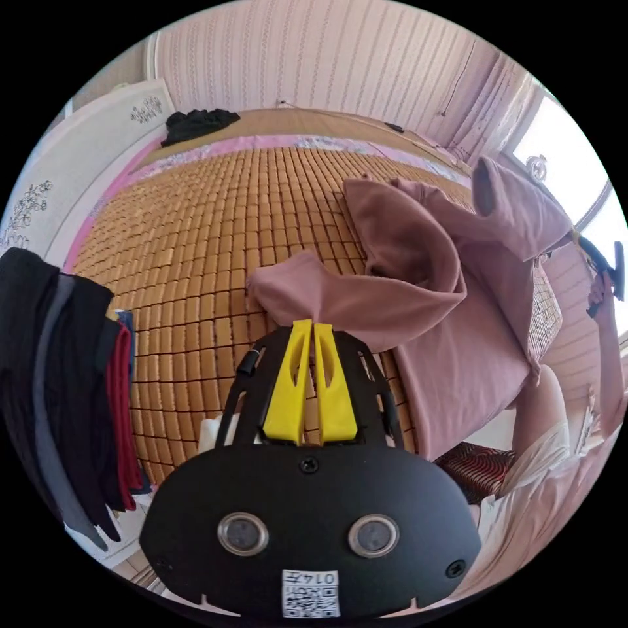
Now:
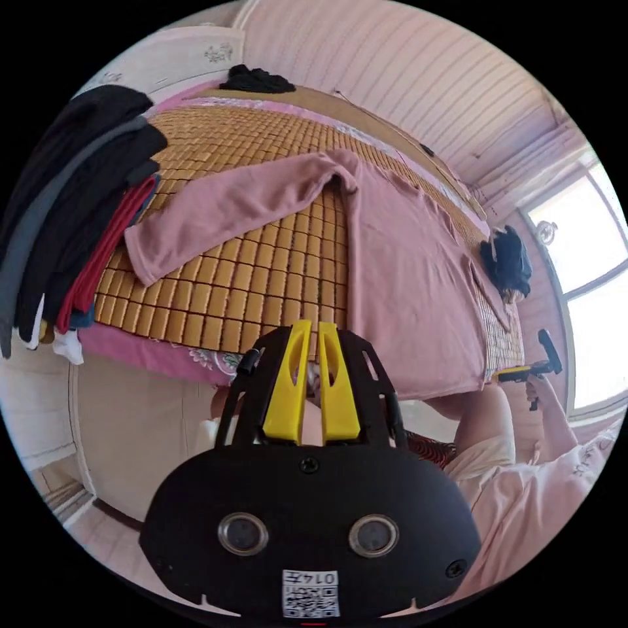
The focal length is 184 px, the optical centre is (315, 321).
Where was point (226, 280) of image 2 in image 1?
hidden
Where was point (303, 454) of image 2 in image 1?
on the gripper
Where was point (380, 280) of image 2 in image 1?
[415, 346]
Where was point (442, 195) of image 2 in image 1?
[433, 175]
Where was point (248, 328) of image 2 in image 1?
hidden
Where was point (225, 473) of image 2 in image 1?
on the gripper
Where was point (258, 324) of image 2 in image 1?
hidden
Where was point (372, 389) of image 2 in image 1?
on the gripper
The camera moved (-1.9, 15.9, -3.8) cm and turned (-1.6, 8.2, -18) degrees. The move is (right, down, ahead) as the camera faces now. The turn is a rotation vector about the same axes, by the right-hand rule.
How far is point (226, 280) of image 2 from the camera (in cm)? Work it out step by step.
Match in image 1: hidden, so can't triangulate
Depth by eye ≈ 24.5 cm
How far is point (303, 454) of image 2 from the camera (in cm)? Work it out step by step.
Match in image 1: it moves with the camera, so can't triangulate
Depth by eye ≈ 4.9 cm
